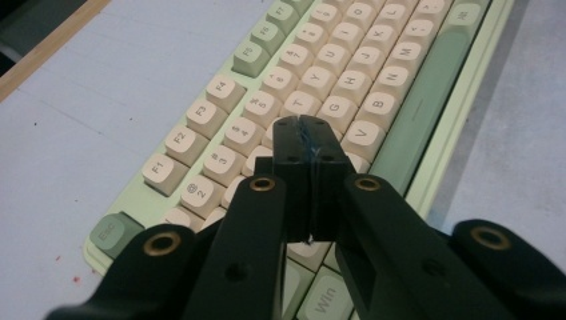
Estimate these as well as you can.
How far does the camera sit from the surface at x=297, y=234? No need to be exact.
Approximately 9 cm.
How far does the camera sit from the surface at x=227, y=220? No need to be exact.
Approximately 7 cm.
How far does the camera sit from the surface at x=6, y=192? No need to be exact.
Approximately 22 cm.
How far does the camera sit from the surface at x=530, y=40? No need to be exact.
Approximately 17 cm.
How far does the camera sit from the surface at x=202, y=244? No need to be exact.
Approximately 7 cm.
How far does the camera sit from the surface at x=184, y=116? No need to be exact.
Approximately 17 cm.
